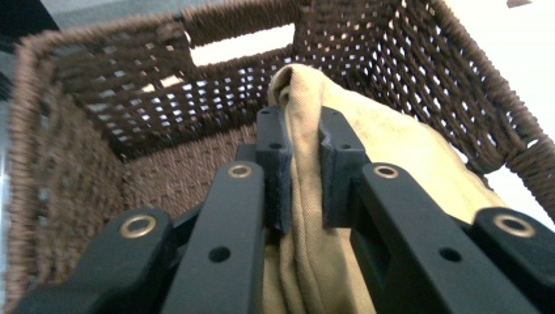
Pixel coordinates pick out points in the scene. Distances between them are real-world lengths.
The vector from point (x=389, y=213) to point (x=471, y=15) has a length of 45 cm.
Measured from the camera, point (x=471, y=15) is 38 cm away.
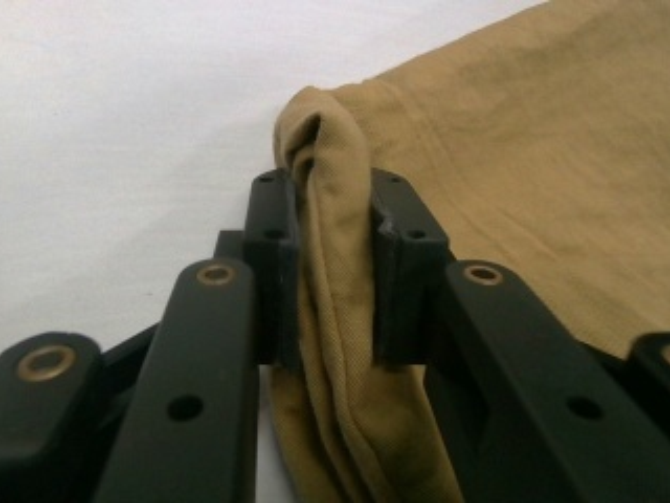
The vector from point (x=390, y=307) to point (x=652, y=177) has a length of 8 cm.
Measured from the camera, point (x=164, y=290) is 10 cm away.
